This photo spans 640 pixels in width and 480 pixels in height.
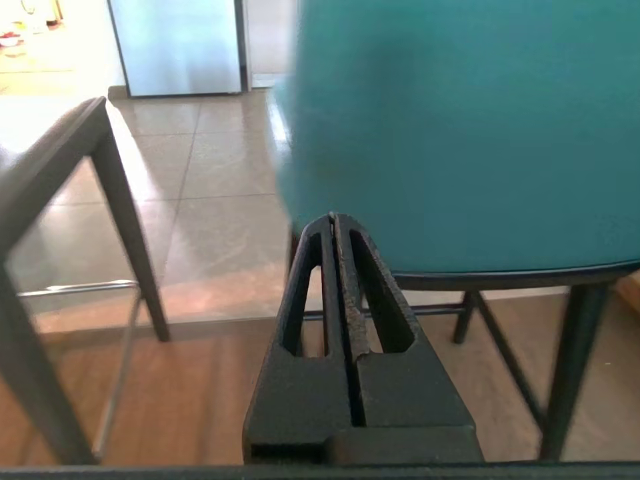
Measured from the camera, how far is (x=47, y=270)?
1.143 m

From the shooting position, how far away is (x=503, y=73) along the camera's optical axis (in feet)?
0.789

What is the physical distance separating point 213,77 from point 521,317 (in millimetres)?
1894

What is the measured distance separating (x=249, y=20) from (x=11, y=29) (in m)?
2.427

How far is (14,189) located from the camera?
408 millimetres

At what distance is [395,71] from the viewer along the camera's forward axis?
24.3 cm

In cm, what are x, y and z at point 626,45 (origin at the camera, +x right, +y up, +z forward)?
(16.2, 10.3, 23.3)

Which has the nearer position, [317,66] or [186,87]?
[317,66]

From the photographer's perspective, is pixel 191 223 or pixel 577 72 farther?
pixel 191 223

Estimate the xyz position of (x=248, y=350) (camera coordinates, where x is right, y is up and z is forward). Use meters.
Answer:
(-0.161, -0.247, 0.952)

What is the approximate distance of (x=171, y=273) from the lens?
1155mm

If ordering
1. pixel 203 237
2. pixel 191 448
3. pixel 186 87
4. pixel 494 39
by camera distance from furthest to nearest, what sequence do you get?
pixel 186 87, pixel 203 237, pixel 191 448, pixel 494 39

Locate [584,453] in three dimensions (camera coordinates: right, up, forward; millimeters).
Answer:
(476, -385, 785)

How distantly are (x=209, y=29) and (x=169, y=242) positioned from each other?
1.343 meters

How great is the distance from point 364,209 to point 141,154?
1632 millimetres

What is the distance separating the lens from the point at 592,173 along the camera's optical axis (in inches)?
11.65

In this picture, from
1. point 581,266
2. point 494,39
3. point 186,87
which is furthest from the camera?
point 186,87

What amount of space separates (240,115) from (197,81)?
366 mm

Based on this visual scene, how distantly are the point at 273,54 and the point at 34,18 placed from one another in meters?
2.595

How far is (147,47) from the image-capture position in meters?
2.096

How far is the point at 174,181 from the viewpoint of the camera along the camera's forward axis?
1561 mm

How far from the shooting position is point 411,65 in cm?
23.9

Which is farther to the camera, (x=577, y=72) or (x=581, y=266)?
(x=581, y=266)
